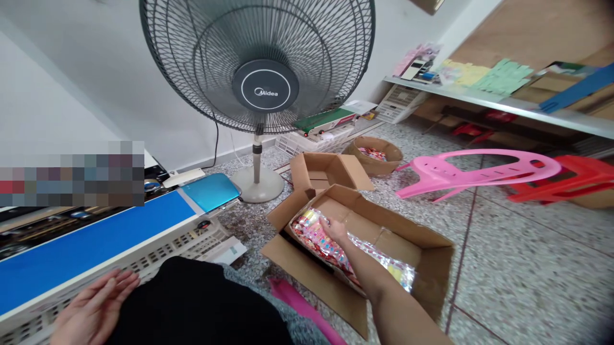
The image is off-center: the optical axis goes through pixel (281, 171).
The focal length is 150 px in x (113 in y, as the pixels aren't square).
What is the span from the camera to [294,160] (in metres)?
1.00

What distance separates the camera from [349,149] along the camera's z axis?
122.3cm

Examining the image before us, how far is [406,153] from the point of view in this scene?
167.0 centimetres

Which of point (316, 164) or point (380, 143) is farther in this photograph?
point (380, 143)

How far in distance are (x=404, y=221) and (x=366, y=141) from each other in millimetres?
970

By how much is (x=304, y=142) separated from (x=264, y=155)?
38.8 cm

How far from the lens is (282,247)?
0.53m

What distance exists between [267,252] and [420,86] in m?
2.50

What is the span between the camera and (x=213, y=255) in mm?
697

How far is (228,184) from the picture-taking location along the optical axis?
531 mm

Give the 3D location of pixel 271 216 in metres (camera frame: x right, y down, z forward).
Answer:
(-0.040, 0.229, 0.578)

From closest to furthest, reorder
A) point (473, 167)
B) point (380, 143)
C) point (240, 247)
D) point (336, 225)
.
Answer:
point (336, 225) → point (240, 247) → point (380, 143) → point (473, 167)

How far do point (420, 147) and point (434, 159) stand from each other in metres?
0.85

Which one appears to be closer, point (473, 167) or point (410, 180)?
point (410, 180)

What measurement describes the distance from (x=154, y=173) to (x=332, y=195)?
694 mm

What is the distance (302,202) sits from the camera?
2.258 ft

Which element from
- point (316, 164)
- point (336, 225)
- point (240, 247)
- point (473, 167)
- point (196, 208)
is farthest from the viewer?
point (473, 167)

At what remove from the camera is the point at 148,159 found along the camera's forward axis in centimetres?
46.1

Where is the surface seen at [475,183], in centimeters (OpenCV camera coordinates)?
(130.6, 10.8, 101.7)

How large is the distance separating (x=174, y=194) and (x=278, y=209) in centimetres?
36.5

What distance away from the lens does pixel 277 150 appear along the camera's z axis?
4.558 feet

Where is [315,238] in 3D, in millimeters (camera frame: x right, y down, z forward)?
(118, 313, 530)
